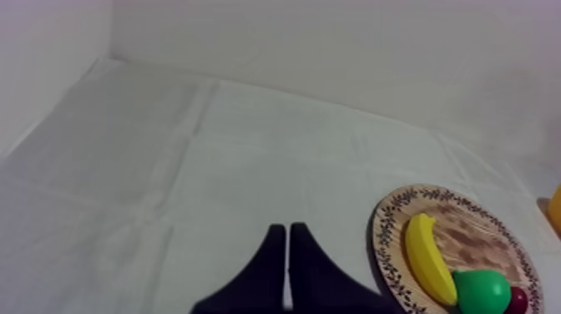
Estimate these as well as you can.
Guess how far the spot at pixel x=222, y=85 is from the lens. Use inches.
Answer: That's 25.1 in.
how far away is the spot at pixel x=383, y=98 from the camera in this shot
Use inches.
Answer: Somewhere near 27.4 in.
Tell me how far into the scene the spot at pixel x=416, y=194 sits, measured from the camera. Use inches.
Answer: Around 19.2 in.
